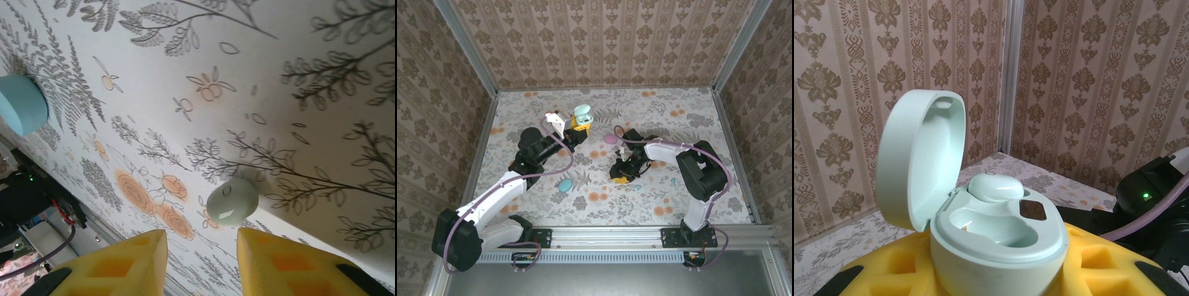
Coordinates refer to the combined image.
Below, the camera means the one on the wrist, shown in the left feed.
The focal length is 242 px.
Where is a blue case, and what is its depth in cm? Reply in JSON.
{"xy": [21, 103], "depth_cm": 17.8}
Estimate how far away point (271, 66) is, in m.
0.066
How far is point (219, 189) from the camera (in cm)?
9.6
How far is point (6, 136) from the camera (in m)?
0.427
